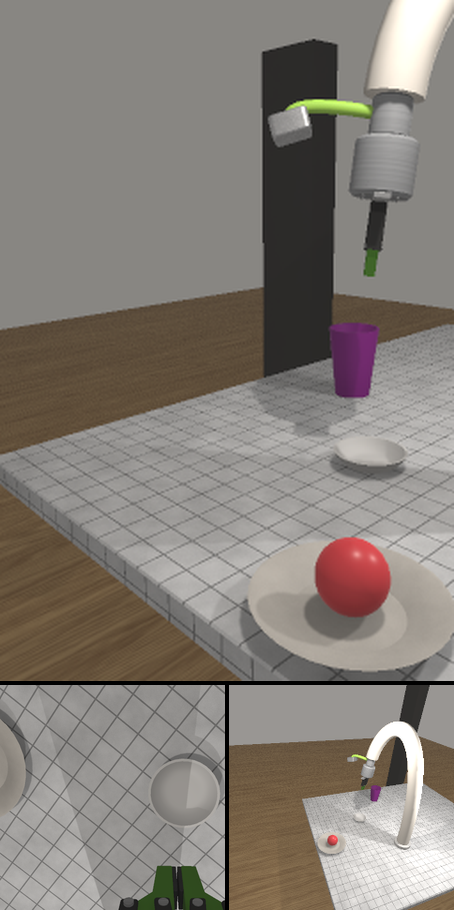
Looking through the camera, the bowl at (x=184, y=793) is about 38 cm away.
The lateral shift required before the jaws line up with the bowl at (x=184, y=793) is 2 cm to the right.
